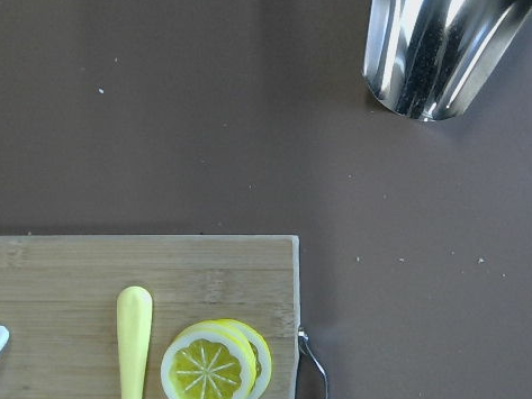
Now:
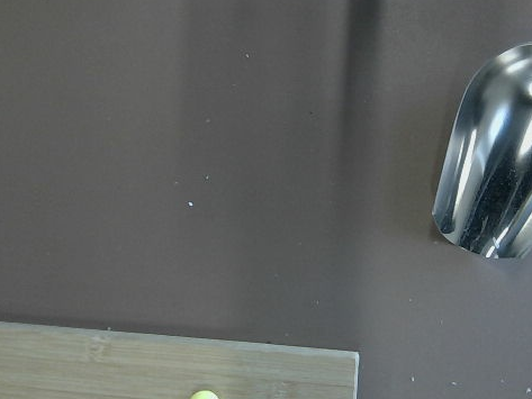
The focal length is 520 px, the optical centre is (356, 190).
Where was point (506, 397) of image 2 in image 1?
[457, 269]
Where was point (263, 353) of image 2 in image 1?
[194, 243]
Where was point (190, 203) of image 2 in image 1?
[101, 90]
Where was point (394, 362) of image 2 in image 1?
[336, 243]
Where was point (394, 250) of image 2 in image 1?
[327, 123]
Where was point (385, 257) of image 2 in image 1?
[318, 133]
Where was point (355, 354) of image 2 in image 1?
[294, 237]
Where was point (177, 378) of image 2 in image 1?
[104, 276]
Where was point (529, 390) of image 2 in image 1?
[481, 260]
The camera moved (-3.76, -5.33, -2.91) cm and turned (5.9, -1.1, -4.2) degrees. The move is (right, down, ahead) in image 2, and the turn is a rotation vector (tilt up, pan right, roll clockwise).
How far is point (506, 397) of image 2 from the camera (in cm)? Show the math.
In image 1: (457, 269)
Lens distortion: small
Without the rotation = (457, 269) rotated by (-5.9, 1.1, 4.2) degrees = (462, 333)
Disparity in y = 333 - 397 = -64 px
Pixels from centre = 333 - 190 = 143 px
Depth = (focal length · move down - pixels from centre · move ahead) / disparity = (520 · (-5.33) - 143 · (-2.91)) / (-64) = (-2771.6 - (-416.13)) / (-64) = -2355.47 / (-64) = 36.8 cm
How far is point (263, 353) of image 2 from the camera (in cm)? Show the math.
In image 1: (194, 243)
Lens distortion: small
Without the rotation = (194, 243) rotated by (-5.9, 1.1, 4.2) degrees = (197, 285)
Disparity in y = 285 - 353 = -68 px
Pixels from centre = 285 - 190 = 95 px
Depth = (focal length · move down - pixels from centre · move ahead) / disparity = (520 · (-5.33) - 95 · (-2.91)) / (-68) = (-2771.6 - (-276.45)) / (-68) = -2495.15 / (-68) = 36.7 cm
